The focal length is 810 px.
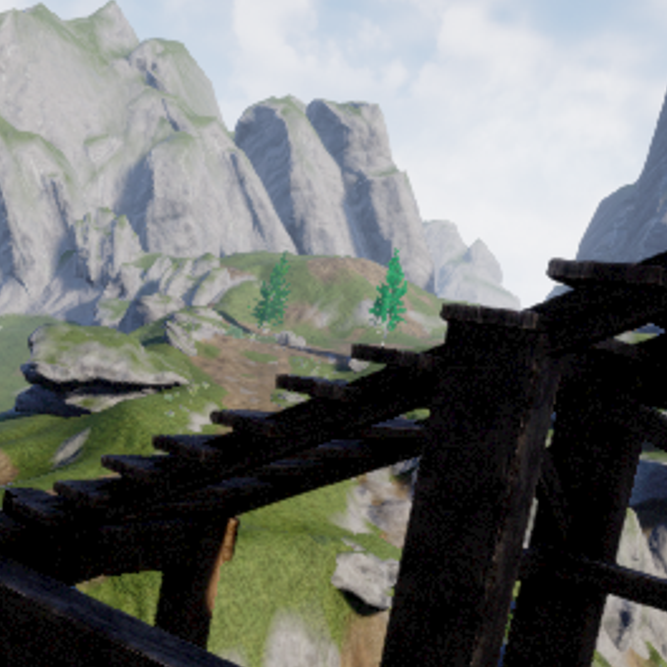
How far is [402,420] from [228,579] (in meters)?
35.6

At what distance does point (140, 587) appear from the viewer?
36.4 metres

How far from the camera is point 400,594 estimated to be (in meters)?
3.10

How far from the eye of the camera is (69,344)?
6465cm

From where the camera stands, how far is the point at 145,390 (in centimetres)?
6450

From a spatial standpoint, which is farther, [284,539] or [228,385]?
[228,385]

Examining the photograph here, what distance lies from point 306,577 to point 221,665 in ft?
126

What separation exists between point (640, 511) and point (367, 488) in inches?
1114

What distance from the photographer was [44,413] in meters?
65.7

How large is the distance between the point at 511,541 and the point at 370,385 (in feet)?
2.61

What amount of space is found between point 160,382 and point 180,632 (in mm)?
60599

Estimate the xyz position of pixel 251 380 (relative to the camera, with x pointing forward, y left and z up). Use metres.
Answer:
(70.59, 7.49, -4.38)

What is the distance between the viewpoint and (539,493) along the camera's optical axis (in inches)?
148

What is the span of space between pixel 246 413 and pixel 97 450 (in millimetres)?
51620

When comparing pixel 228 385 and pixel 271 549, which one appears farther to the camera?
pixel 228 385

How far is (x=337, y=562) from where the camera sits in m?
41.4

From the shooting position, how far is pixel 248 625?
3736 cm

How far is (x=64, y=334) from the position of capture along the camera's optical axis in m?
66.0

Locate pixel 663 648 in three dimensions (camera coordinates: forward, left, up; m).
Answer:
(65.84, -25.02, -24.83)

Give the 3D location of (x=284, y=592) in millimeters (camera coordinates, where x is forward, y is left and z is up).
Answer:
(39192, 2539, -12986)
